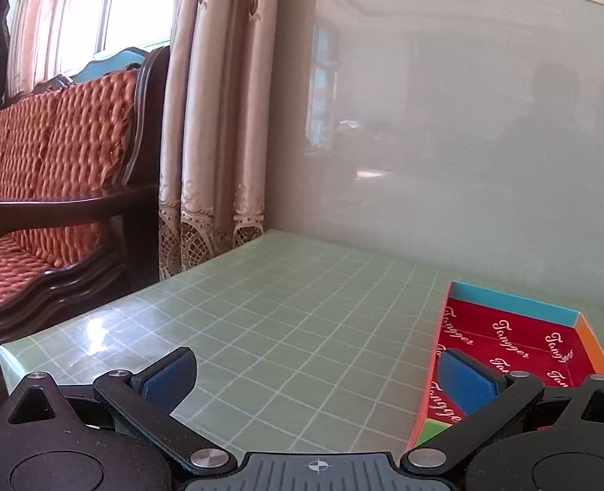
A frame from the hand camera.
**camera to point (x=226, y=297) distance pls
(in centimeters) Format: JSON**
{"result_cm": 42.6}

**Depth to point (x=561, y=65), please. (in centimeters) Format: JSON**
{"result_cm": 44.1}

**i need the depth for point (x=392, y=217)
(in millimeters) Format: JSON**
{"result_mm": 646}

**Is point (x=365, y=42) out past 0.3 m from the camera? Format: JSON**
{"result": true}

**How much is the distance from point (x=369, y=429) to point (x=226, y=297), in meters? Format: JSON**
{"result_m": 0.240}

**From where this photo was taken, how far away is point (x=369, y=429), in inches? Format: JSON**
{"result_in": 9.6}

